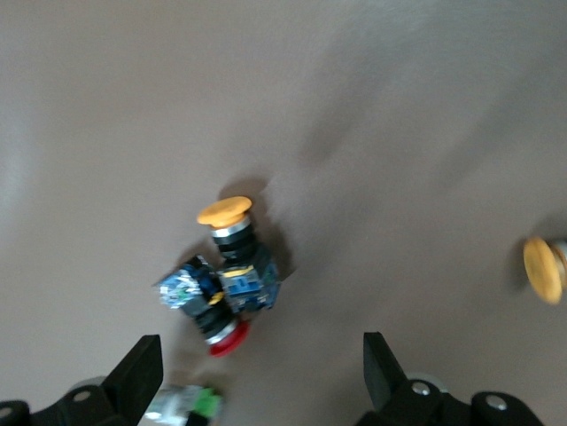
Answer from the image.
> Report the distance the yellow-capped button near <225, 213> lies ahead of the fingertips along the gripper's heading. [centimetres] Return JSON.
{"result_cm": 7.1}
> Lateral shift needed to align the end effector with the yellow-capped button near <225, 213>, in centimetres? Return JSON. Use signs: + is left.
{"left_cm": 2.8}
